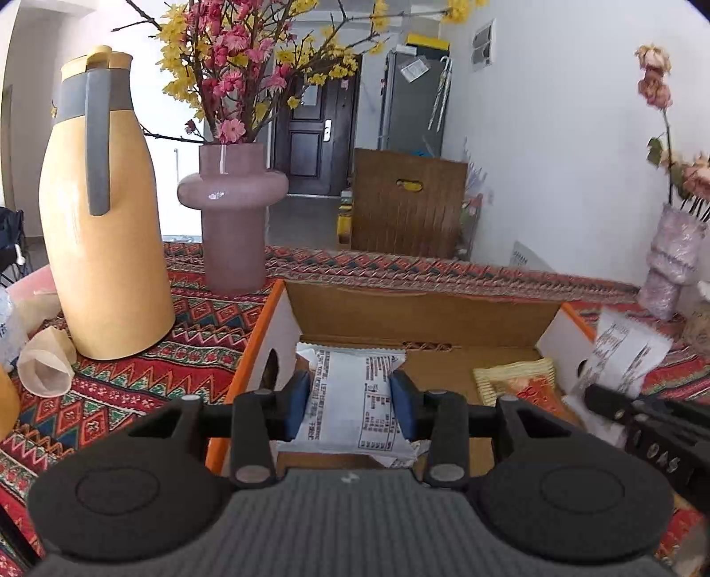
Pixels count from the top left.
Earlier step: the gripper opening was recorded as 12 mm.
**Question:** Distance of the open cardboard box at (422,306) relative to pixel (305,218), in mm?
**Answer:** 3357 millimeters.

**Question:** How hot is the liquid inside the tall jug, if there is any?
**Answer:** Can't tell from the photo.

**Question:** I want to know how far the flat white snack packet at (346,422) is from the camera. Measure in mm.
**Answer:** 125 millimeters.

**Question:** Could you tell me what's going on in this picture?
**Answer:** A black gripper holds a white printed packet over an open box on a table with a patterned cloth, with a tall jug and vases of flowers around it and a door in the background.

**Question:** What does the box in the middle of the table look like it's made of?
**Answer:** It looks like it's made of cardboard.

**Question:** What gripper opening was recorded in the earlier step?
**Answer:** 12 mm

